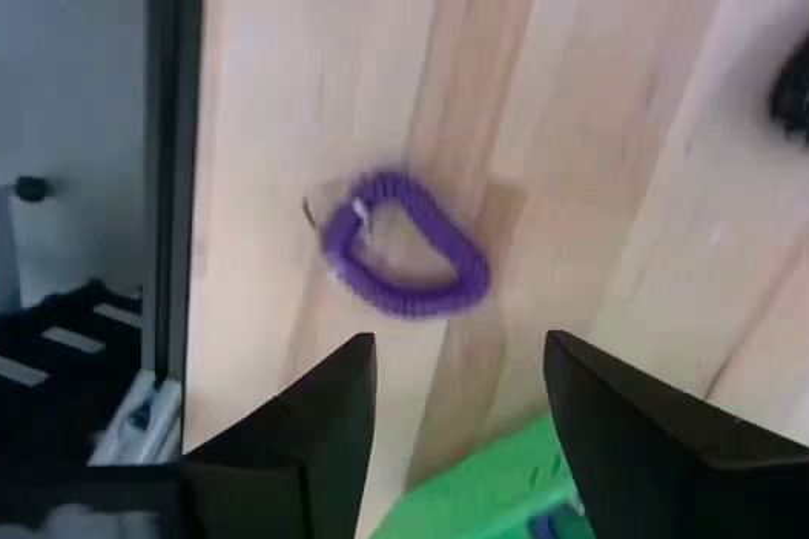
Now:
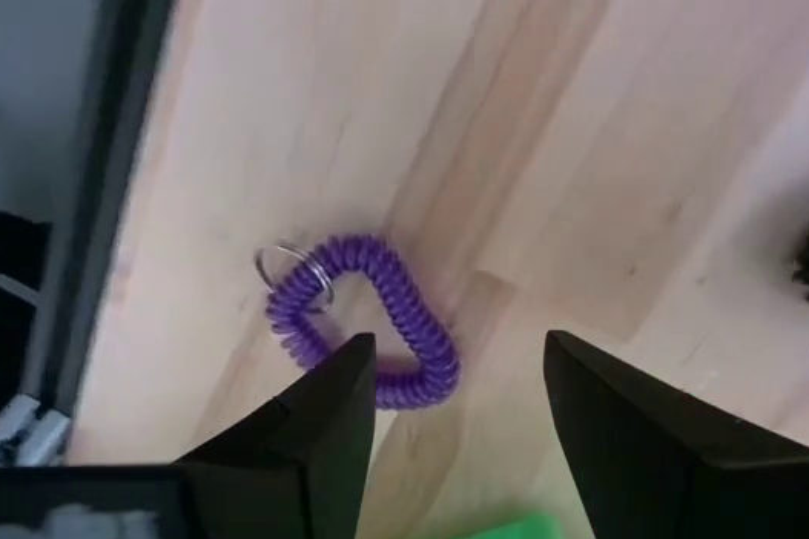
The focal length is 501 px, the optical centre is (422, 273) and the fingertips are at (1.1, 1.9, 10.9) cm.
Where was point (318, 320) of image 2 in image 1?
[364, 251]
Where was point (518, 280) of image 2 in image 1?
[526, 184]
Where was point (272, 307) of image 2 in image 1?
[324, 247]
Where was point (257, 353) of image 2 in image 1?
[318, 295]
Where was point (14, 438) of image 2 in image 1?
[143, 405]
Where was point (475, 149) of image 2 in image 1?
[466, 75]
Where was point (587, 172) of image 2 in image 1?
[566, 73]
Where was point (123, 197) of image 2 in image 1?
[192, 182]
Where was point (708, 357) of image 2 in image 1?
[710, 219]
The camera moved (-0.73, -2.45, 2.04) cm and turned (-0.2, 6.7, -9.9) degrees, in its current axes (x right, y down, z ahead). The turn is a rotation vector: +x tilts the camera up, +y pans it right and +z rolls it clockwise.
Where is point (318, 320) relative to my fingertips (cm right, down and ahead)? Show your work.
Same point in image 1: (364, 251)
Lens distortion: small
Corrected for the turn = (364, 251) rotated by (0.2, -6.7, 9.9) degrees = (309, 234)
Disparity in y = 234 - 320 = -86 px
Pixels from centre = 234 - 273 = -39 px
Depth = (focal length * move down - pixels from centre * move ahead) / disparity = (501 * (-2.45) - (-39) * 2.04) / (-86) = (-1227.45 - (-79.56)) / (-86) = -1147.89 / (-86) = 13.3 cm
Right of the camera = (x - centre x) * depth / focal length = (318 - 422) * 13.3 / 501 = -2.8 cm
Down from the camera = (y - centre y) * depth / focal length = (320 - 273) * 13.3 / 501 = 1.2 cm
From the fingertips = (right, down, depth) - fingertips = (-2.8, 1.2, 13.3) - (1.1, 1.9, 10.9) = (-3.9, -0.7, 2.4) cm
Would closing now pinch that exact spot? no
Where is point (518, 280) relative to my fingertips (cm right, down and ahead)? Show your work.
Same point in image 1: (526, 184)
Lens distortion: small
Corrected for the turn = (526, 184) rotated by (0.2, -6.7, 9.9) degrees = (480, 198)
Disparity in y = 198 - 280 = -82 px
Pixels from centre = 198 - 273 = -75 px
Depth = (focal length * move down - pixels from centre * move ahead) / disparity = (501 * (-2.45) - (-75) * 2.04) / (-82) = (-1227.45 - (-153)) / (-82) = -1074.45 / (-82) = 13.1 cm
Right of the camera = (x - centre x) * depth / focal length = (518 - 422) * 13.1 / 501 = 2.5 cm
Down from the camera = (y - centre y) * depth / focal length = (280 - 273) * 13.1 / 501 = 0.2 cm
From the fingertips = (right, down, depth) - fingertips = (2.5, 0.2, 13.1) - (1.1, 1.9, 10.9) = (1.4, -1.7, 2.2) cm
Would closing now pinch that exact spot? no
